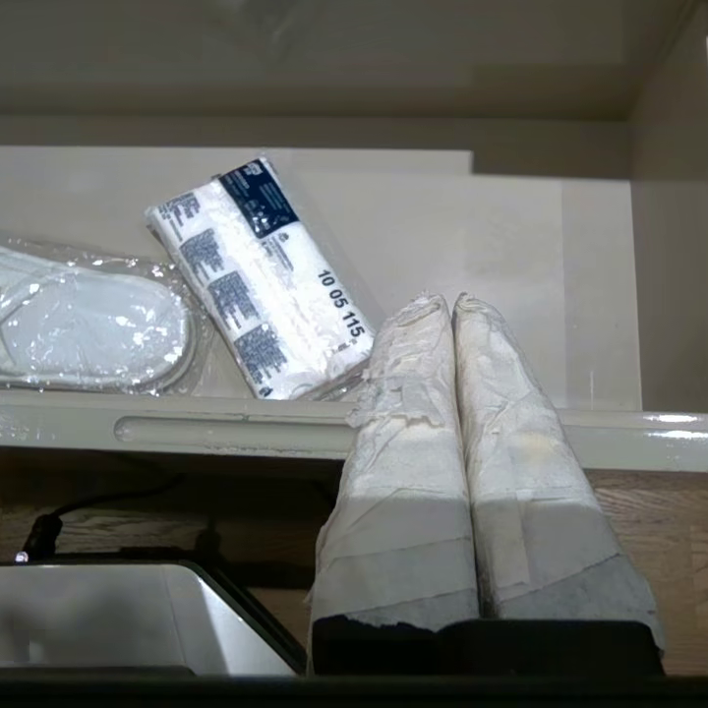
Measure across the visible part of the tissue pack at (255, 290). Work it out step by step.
Actual size: about 9.5 cm
Edge pixels: (213, 317), (320, 251)
Size in the image = sqrt((320 - 213)^2 + (317 - 251)^2) = 126 px
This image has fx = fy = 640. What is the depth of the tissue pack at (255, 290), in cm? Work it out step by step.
Distance from the camera = focal length * actual size / size in the image = 640 * 9.5 / 126 = 48.3 cm
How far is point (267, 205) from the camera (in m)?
0.503
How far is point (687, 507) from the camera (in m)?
0.839
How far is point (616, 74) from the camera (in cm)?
48.2
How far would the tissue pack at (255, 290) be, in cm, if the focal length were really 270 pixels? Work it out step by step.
Distance from the camera = focal length * actual size / size in the image = 270 * 9.5 / 126 = 20.4 cm
